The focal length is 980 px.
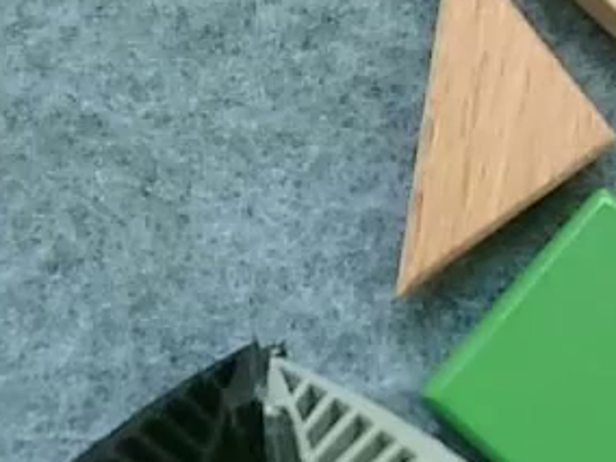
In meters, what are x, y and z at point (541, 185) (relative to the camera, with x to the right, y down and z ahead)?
(0.028, -0.006, 0.119)

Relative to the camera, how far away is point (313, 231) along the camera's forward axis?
5.18 inches

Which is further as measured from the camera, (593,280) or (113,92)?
(113,92)

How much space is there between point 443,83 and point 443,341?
3.4 centimetres

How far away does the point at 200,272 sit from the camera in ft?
0.437

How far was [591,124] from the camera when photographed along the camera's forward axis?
0.119 metres

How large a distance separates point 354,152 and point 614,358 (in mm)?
43

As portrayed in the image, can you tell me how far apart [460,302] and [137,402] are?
4.6 centimetres

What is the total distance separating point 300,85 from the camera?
13.3 centimetres

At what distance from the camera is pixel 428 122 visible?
12.1 centimetres

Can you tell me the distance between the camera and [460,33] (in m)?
0.121

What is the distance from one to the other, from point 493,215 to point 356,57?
30 millimetres

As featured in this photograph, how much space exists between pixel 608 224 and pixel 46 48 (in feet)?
0.262

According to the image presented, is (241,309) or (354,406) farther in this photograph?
(241,309)

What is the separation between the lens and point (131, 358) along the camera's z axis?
13.4 cm

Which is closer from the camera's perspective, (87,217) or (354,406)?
(354,406)

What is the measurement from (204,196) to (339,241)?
0.020m

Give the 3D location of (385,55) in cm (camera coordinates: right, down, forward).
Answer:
(1.0, -2.4, 13.2)

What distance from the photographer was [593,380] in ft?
0.379

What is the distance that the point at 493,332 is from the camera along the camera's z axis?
0.387ft

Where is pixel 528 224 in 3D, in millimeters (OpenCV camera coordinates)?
(29, -1, 128)
